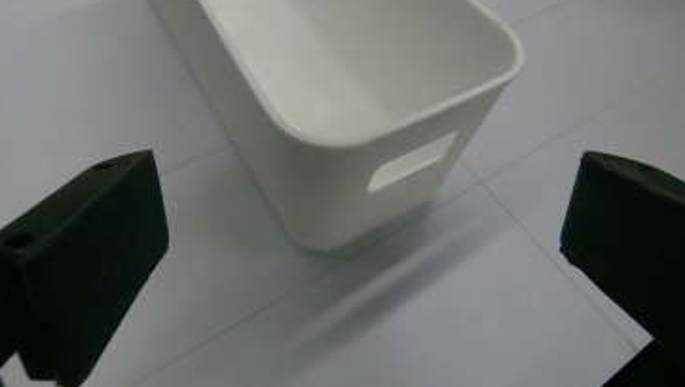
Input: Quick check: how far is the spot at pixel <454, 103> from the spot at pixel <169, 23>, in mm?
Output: 206mm
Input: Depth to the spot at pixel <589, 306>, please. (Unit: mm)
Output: 199mm
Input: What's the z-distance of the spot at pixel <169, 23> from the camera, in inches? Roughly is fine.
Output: 10in
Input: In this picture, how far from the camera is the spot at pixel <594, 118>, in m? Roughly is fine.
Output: 0.27m
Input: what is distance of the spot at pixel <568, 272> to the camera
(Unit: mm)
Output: 208mm
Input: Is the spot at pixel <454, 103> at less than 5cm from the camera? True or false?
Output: false
